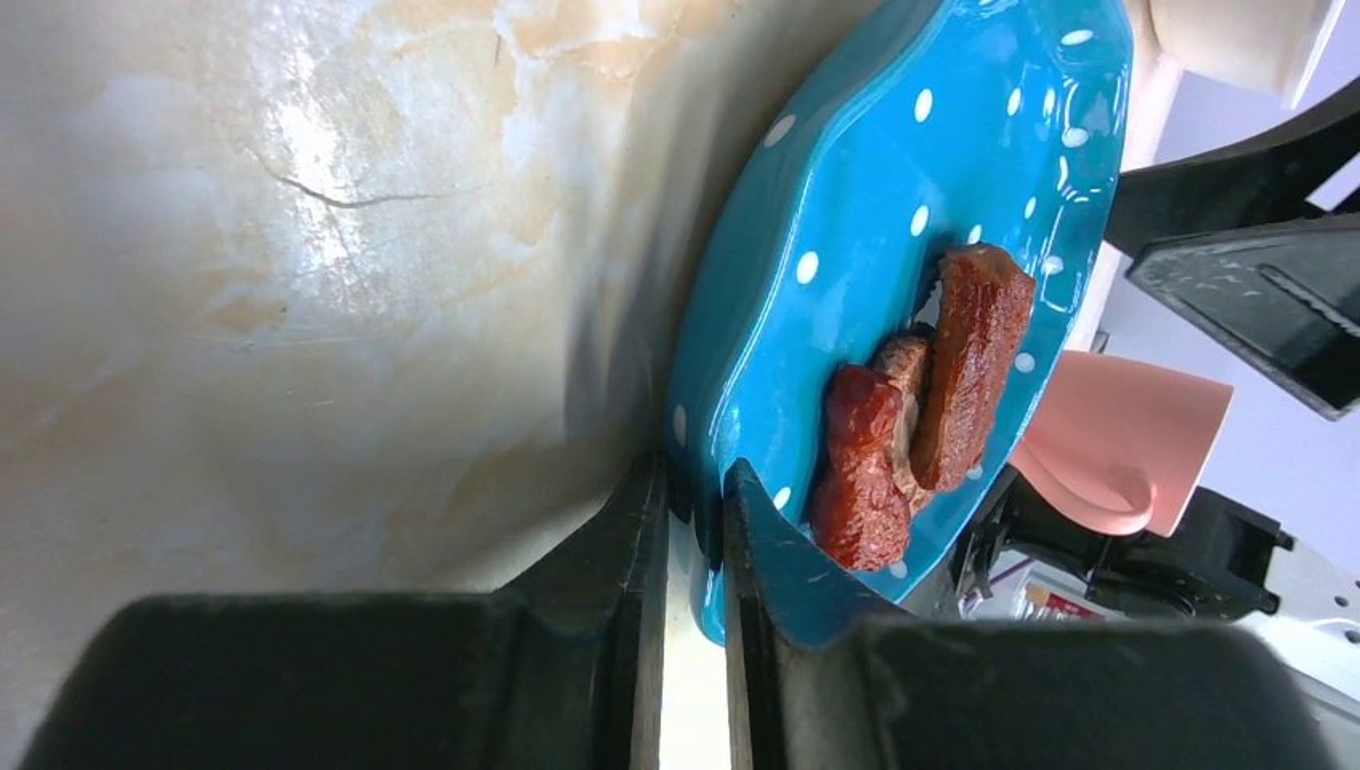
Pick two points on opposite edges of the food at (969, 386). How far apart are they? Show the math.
Actual size: about 6.8 cm
Endpoints: (952, 488), (993, 247)
Apparent size = sqrt((993 - 952)^2 + (488 - 247)^2) = 244 px
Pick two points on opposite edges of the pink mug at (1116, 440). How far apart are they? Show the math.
Actual size: about 8.7 cm
Endpoints: (1080, 523), (1150, 365)
Apparent size = sqrt((1150 - 1080)^2 + (523 - 365)^2) = 173 px
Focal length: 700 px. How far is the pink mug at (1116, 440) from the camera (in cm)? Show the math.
Depth = focal length * actual size / apparent size = 700 * 8.7 / 173 = 35.2 cm
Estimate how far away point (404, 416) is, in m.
0.101
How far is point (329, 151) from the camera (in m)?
0.081
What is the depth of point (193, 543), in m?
0.083
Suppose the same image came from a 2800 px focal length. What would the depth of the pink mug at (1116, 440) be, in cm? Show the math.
Depth = focal length * actual size / apparent size = 2800 * 8.7 / 173 = 140.8 cm
